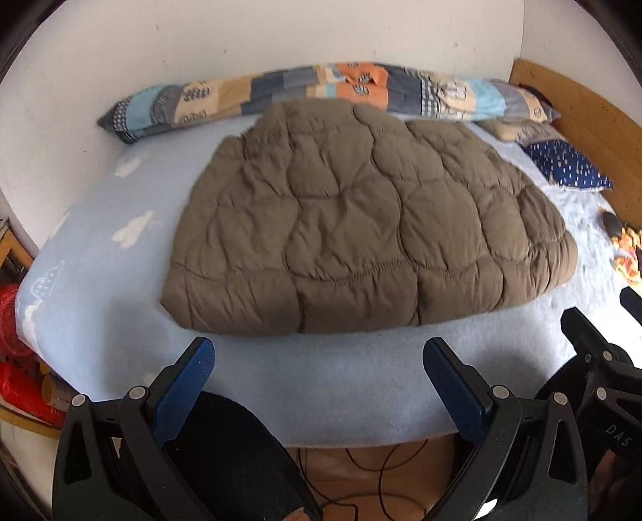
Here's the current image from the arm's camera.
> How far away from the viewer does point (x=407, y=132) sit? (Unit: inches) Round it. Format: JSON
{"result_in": 11}
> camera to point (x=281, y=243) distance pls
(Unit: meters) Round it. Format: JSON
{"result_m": 0.22}
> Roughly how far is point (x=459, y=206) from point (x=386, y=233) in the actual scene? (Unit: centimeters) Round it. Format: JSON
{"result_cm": 9}
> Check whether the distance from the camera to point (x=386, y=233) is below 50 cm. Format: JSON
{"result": true}
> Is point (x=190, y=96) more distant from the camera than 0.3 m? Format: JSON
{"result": true}
